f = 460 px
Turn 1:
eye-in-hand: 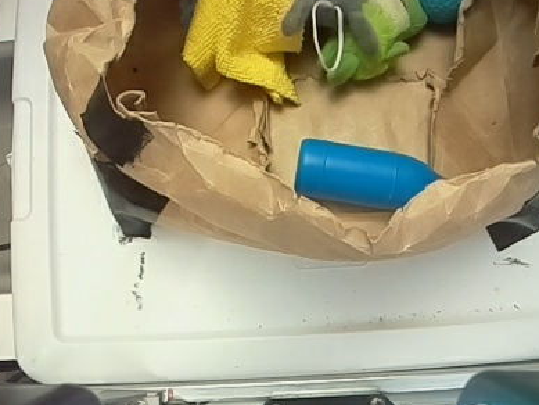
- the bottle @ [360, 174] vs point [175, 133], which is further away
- The bottle @ [360, 174]
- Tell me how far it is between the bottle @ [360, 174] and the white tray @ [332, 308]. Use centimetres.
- ~8.5 centimeters
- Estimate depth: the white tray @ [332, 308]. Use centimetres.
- ~28.2 centimeters
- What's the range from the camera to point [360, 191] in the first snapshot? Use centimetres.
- ~26.2 centimeters
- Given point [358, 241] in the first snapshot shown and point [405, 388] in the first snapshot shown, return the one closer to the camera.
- Point [358, 241] in the first snapshot shown
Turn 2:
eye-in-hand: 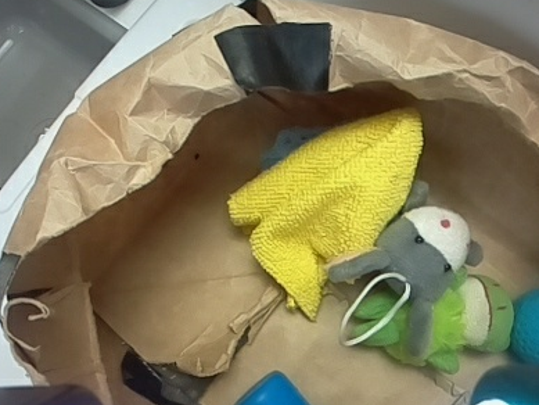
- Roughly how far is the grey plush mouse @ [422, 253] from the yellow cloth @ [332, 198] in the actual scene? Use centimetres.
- ~4.4 centimeters
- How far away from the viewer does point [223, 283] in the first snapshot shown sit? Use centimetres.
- ~28.8 centimeters
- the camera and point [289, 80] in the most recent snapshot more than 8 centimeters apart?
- Yes
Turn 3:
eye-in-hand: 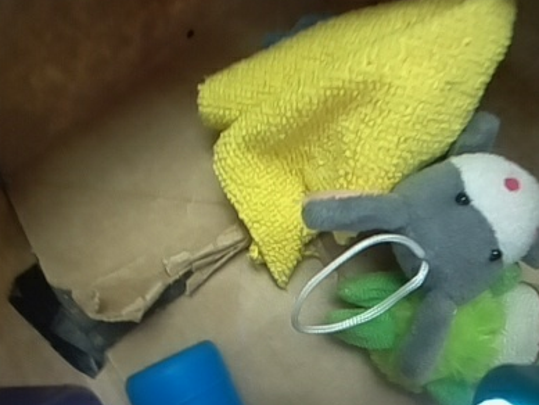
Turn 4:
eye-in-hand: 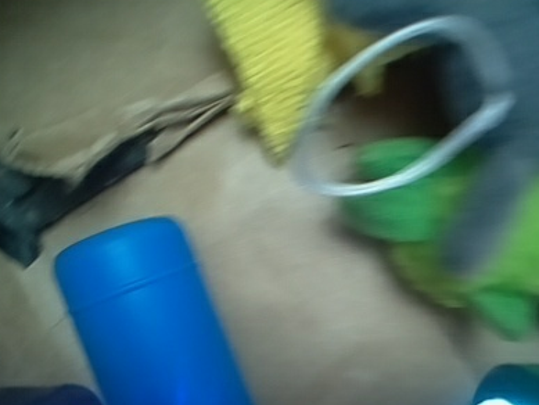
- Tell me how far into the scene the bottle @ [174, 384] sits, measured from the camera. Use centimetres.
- ~9.7 centimeters
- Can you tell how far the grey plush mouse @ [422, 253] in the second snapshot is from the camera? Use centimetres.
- ~19.0 centimeters
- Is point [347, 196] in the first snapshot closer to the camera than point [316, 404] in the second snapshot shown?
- No
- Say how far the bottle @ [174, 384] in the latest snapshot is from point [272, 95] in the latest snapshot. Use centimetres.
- ~7.3 centimeters
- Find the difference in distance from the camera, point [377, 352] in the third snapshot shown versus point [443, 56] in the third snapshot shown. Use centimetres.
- ~3.4 centimeters
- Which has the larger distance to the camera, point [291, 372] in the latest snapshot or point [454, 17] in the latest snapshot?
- Point [291, 372] in the latest snapshot
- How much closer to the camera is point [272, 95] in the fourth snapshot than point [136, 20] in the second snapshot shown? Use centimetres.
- 18.0 centimeters
